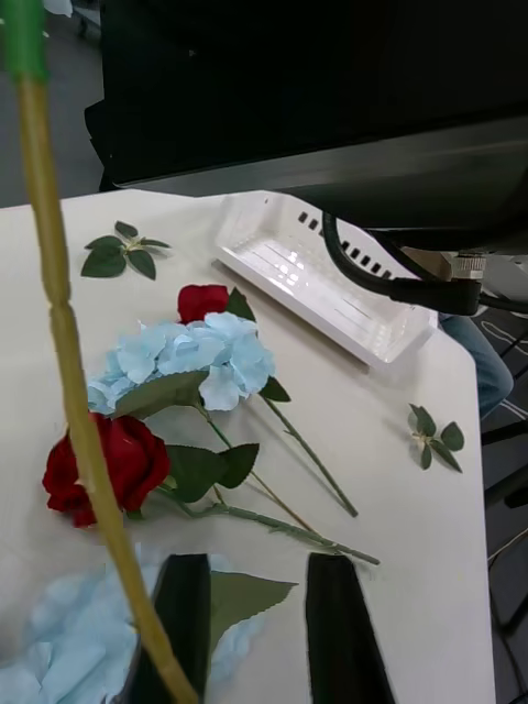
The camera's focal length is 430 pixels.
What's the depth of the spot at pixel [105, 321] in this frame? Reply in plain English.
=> Depth: 0.48 m.
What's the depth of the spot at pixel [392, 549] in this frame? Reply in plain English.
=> Depth: 0.44 m.
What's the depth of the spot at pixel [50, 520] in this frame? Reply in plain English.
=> Depth: 0.31 m.
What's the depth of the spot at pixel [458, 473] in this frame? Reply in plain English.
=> Depth: 0.60 m.
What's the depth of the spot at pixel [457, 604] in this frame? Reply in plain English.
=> Depth: 0.43 m.
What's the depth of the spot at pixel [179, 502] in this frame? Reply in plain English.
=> Depth: 0.36 m.
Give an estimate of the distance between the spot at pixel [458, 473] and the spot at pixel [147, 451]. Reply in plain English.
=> They're about 0.47 m apart.
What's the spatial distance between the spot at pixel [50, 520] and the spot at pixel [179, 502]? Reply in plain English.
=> My estimate is 0.10 m.
